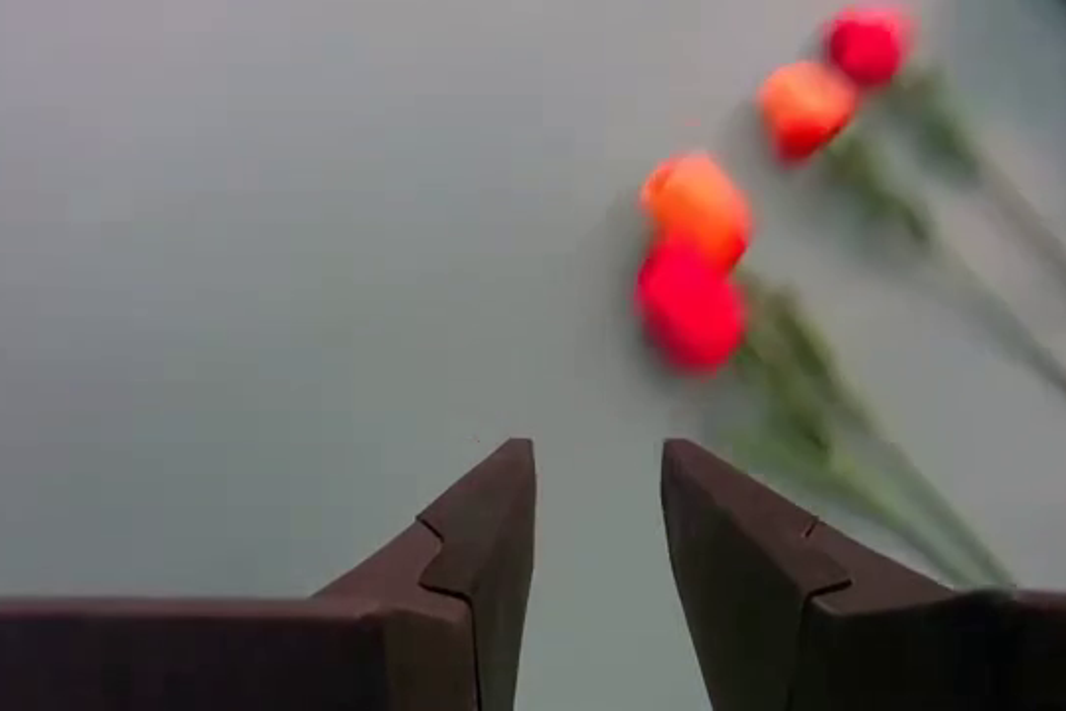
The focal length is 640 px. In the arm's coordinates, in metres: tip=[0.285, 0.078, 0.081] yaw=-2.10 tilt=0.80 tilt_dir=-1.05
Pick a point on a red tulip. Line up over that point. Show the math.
Red tulip: at (685, 293)
Going straight down, the gripper lands at: (437, 517)
Gap right in the picture ≈ 0.078 m
Gap up in the picture ≈ 0.077 m
Picture right, in the arm's axes = (cos(yaw), sin(yaw)) = (cos(-2.10), sin(-2.10)) = (-0.505, -0.863)
Picture up, in the arm's axes = (-sin(yaw), cos(yaw)) = (0.863, -0.505)
Move = gap right · picture right + gap up · picture up = 0.078 · (-0.505, -0.863) + 0.077 · (0.863, -0.505) = (0.027, -0.106) m
Target = tip + move = (0.285, 0.078) + (0.027, -0.106) = (0.312, -0.028) m
Distance to move = √(0.027² + (-0.106)²) = 0.109 m
Lined up before the move (within 0.02 m)? 0.109 ≥ 0.02, so no
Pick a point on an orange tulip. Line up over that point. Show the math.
Orange tulip: at (693, 200)
Going straight down, the gripper lands at: (437, 517)
Gap right in the picture ≈ 0.080 m
Gap up in the picture ≈ 0.113 m
Picture right, in the arm's axes = (cos(yaw), sin(yaw)) = (cos(-2.10), sin(-2.10)) = (-0.505, -0.863)
Picture up, in the arm's axes = (-sin(yaw), cos(yaw)) = (0.863, -0.505)
Move = gap right · picture right + gap up · picture up = 0.080 · (-0.505, -0.863) + 0.113 · (0.863, -0.505) = (0.057, -0.126) m
Target = tip + move = (0.285, 0.078) + (0.057, -0.126) = (0.342, -0.048) m
Distance to move = √(0.057² + (-0.126)²) = 0.138 m
Lined up before the move (within 0.02 m)? 0.138 ≥ 0.02, so no
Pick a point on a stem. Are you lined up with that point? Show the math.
Stem: at (1005, 196)
Going straight down, the gripper lands at: (437, 517)
Gap right in the picture ≈ 0.365 m
Gap up in the picture ≈ 0.214 m
Picture right, in the arm's axes = (cos(yaw), sin(yaw)) = (cos(-2.10), sin(-2.10)) = (-0.505, -0.863)
Picture up, in the arm's axes = (-sin(yaw), cos(yaw)) = (0.863, -0.505)
Move = gap right · picture right + gap up · picture up = 0.365 · (-0.505, -0.863) + 0.214 · (0.863, -0.505) = (0.000, -0.423) m
Target = tip + move = (0.285, 0.078) + (0.000, -0.423) = (0.285, -0.345) m
Distance to move = √(0.000² + (-0.423)²) = 0.423 m
Lined up (within 0.02 m)? 0.423 ≥ 0.02, so no
